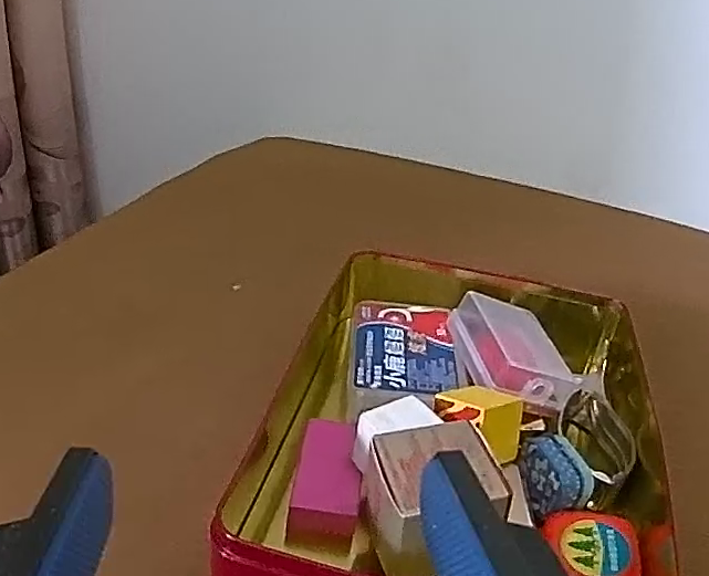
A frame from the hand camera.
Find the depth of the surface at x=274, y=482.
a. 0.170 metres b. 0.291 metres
b
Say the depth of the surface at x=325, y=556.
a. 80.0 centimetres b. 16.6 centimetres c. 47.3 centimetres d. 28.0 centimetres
d
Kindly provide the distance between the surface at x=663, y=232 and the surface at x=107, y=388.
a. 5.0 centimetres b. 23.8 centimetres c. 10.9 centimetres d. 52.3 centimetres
d
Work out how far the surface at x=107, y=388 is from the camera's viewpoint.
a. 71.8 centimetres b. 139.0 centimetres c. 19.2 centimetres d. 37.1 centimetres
d
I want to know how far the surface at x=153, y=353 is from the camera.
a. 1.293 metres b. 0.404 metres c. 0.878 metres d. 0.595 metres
b
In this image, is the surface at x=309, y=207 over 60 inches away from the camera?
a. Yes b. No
b
